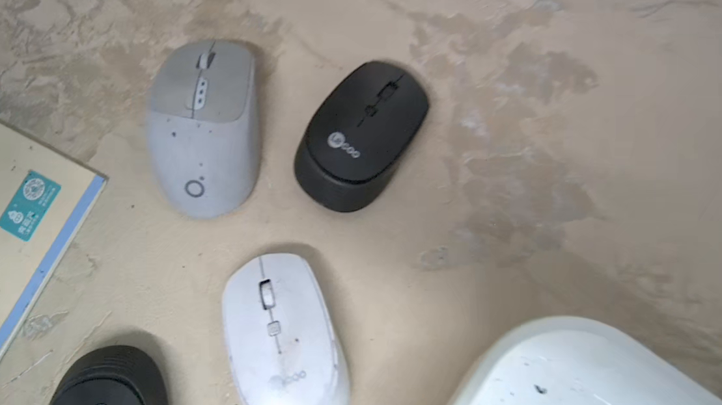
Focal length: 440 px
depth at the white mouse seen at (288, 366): 23.3cm
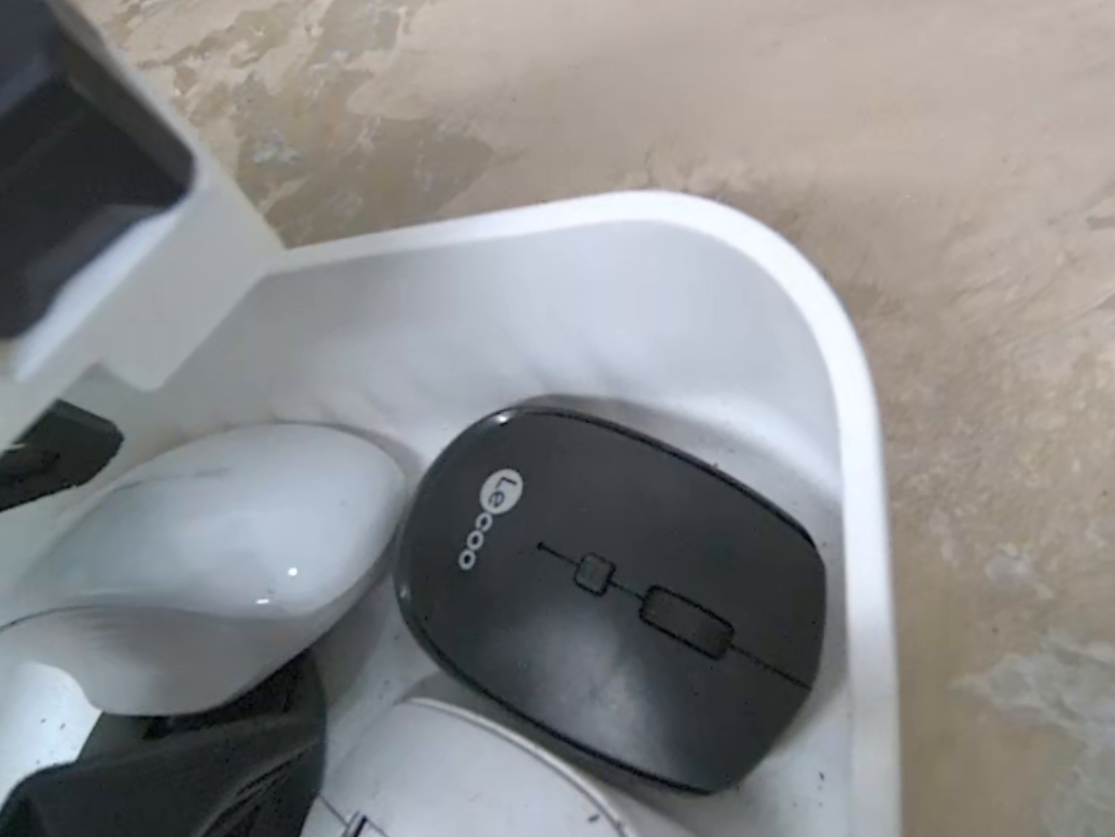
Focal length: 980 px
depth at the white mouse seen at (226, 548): 22.5cm
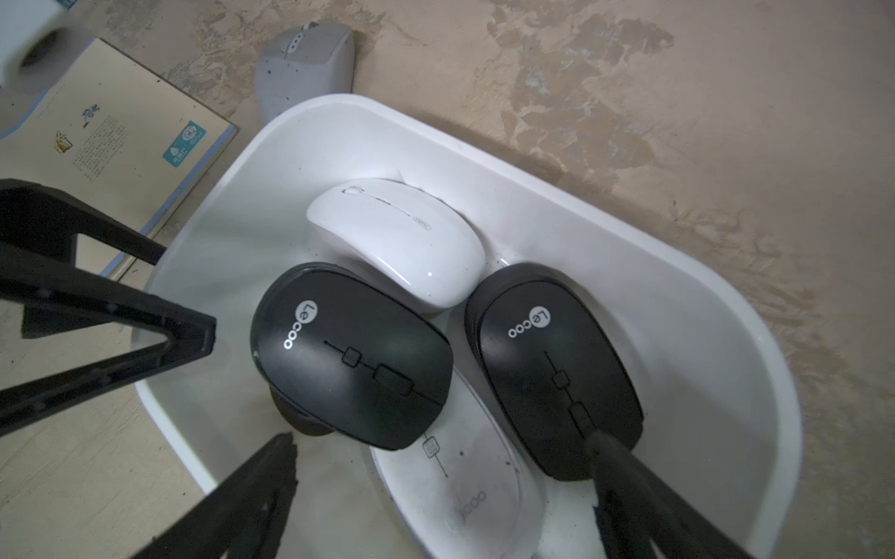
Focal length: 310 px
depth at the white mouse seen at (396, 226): 16.6cm
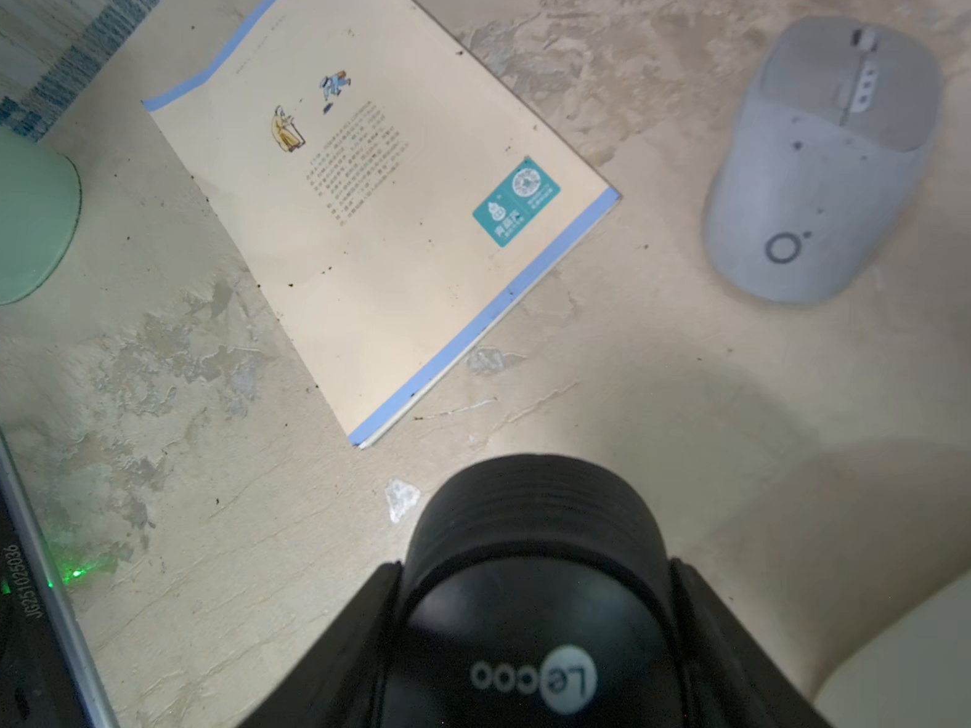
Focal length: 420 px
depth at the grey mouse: 13.8cm
